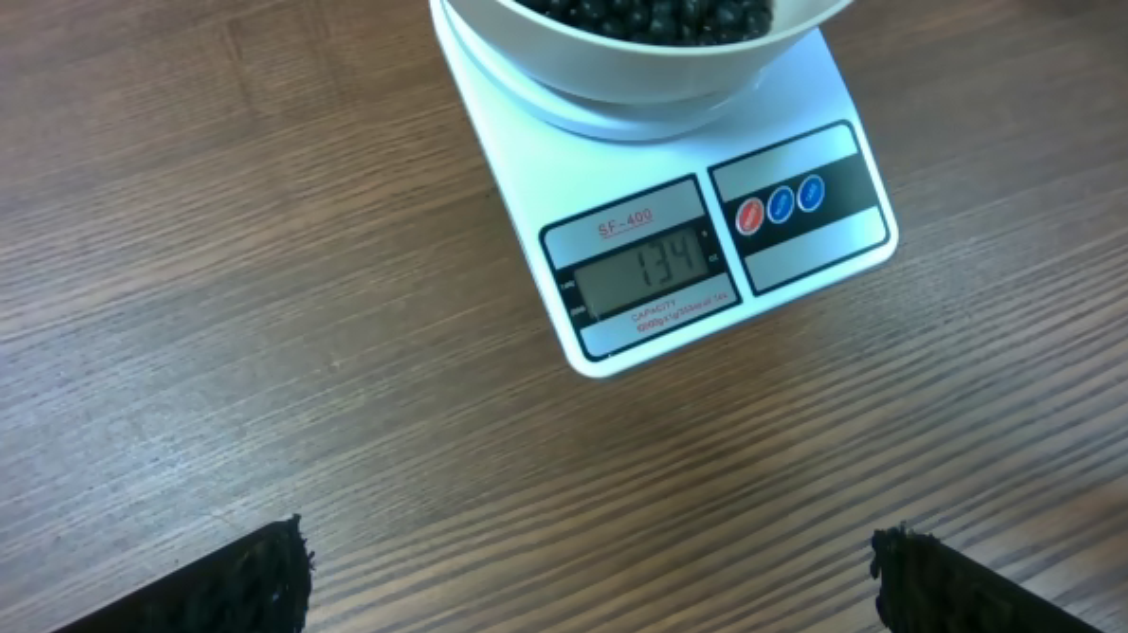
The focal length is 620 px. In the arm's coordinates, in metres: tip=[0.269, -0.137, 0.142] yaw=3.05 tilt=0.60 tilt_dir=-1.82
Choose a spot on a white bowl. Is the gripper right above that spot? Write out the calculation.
White bowl: at (617, 72)
Going straight down, the gripper lands at: (563, 477)
Offset right in the picture ~ 0.008 m
Offset up in the picture ~ 0.120 m
Picture right, in the arm's axes = (cos(yaw), sin(yaw)) = (cos(3.05), sin(3.05)) = (-0.996, 0.091)
Picture up, in the arm's axes = (-sin(yaw), cos(yaw)) = (-0.091, -0.996)
Move = offset right * picture right + offset up * picture up = 0.008 * (-0.996, 0.091) + 0.120 * (-0.091, -0.996) = (-0.019, -0.119) m
New position = tip + move = (0.269, -0.137) + (-0.019, -0.119) = (0.250, -0.256) m
Length of the move = sqrt((-0.019)**2 + (-0.119)**2) = 0.121 m
Lined up (within 0.02 m)? 0.121 >= 0.02, so no
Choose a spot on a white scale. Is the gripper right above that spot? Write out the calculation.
White scale: at (689, 228)
Going straight down, the gripper lands at: (563, 477)
Offset right in the picture ~ 0.046 m
Offset up in the picture ~ 0.099 m
Picture right, in the arm's axes = (cos(yaw), sin(yaw)) = (cos(3.05), sin(3.05)) = (-0.996, 0.091)
Picture up, in the arm's axes = (-sin(yaw), cos(yaw)) = (-0.091, -0.996)
Move = offset right * picture right + offset up * picture up = 0.046 * (-0.996, 0.091) + 0.099 * (-0.091, -0.996) = (-0.055, -0.094) m
New position = tip + move = (0.269, -0.137) + (-0.055, -0.094) = (0.214, -0.231) m
Length of the move = sqrt((-0.055)**2 + (-0.094)**2) = 0.109 m
Lined up (within 0.02 m)? 0.109 >= 0.02, so no
